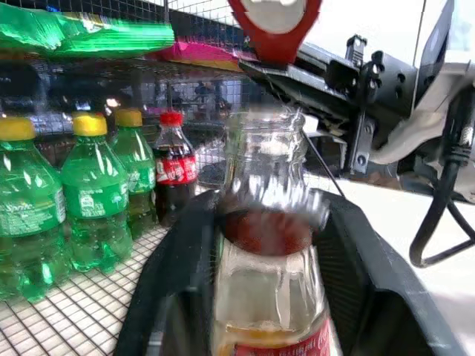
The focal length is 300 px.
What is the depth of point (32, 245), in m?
0.274
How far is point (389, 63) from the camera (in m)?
0.154
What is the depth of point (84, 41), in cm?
17.2
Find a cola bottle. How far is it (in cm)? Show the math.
Position in the image: (175, 161)
Endpoints: (156, 169), (196, 168)
Apparent size = √((196 - 156)² + (169 - 168)²) = 40 px
Real size ≈ 5.8 cm
Distance = focal length × real size / apparent size = 300 × 5.8 / 40 = 43.5 cm
